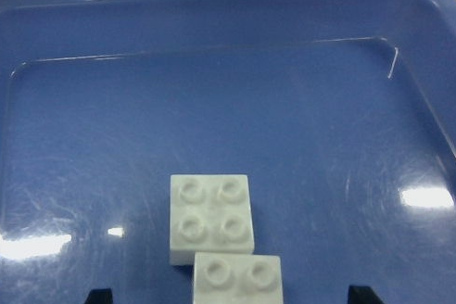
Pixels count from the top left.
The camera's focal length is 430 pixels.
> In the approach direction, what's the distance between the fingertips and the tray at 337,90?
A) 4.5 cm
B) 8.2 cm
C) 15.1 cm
B
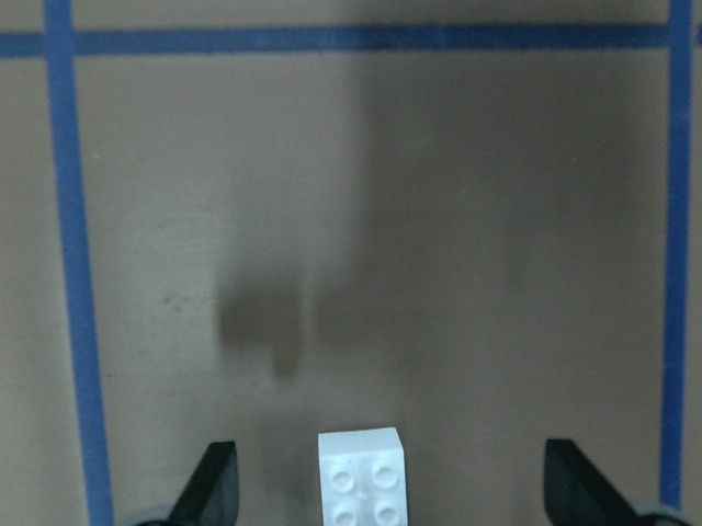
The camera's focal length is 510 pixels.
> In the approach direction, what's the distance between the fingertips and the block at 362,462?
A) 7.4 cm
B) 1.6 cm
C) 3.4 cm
C
